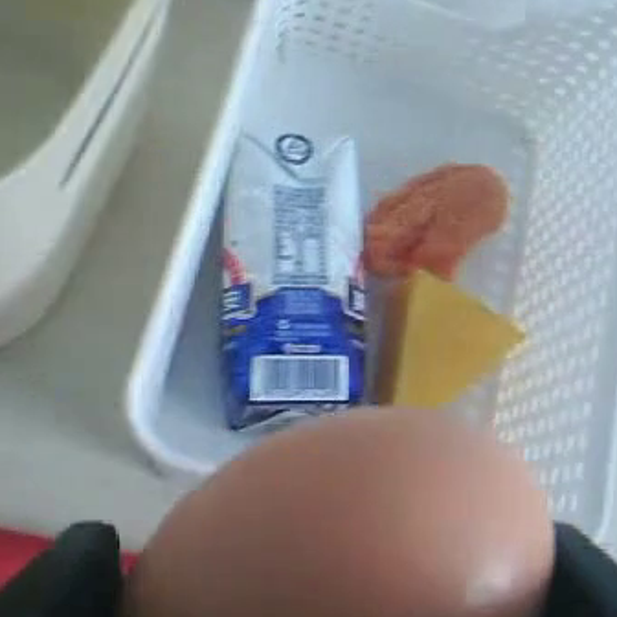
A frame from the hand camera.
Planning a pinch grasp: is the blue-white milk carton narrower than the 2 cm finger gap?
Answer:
no
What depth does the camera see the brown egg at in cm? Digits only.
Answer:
9.1
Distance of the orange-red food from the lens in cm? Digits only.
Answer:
35.6
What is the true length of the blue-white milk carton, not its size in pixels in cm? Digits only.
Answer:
10.2
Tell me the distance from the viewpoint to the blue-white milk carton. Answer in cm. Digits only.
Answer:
30.9
